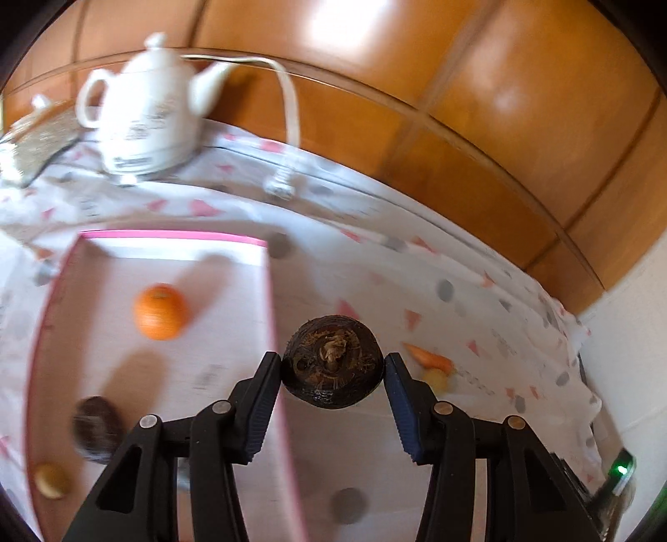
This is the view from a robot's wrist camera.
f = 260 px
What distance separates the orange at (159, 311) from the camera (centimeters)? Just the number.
14.0
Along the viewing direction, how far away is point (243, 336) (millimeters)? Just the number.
184
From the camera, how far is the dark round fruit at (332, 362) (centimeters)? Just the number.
10.0
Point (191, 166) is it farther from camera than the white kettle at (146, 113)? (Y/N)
Y
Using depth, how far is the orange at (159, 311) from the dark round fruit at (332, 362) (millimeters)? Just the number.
120
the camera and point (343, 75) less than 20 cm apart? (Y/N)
N
